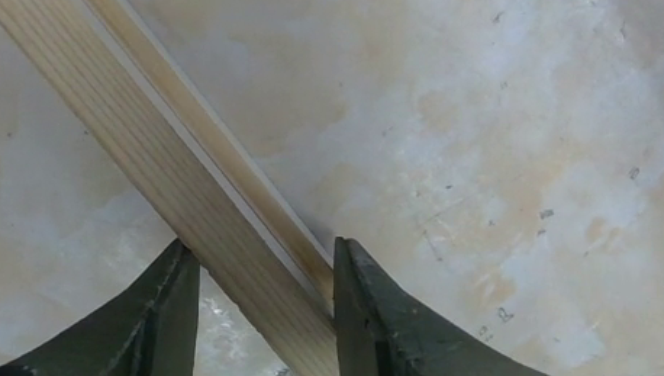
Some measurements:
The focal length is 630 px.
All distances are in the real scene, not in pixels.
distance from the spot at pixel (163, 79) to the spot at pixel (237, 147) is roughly 2 cm
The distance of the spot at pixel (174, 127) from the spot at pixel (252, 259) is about 3 cm.
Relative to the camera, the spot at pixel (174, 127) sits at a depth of 13 cm.
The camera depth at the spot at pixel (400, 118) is 15 cm.
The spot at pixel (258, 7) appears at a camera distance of 14 cm.
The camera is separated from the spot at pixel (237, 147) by 15 cm.
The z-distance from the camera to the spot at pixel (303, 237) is 16 cm.
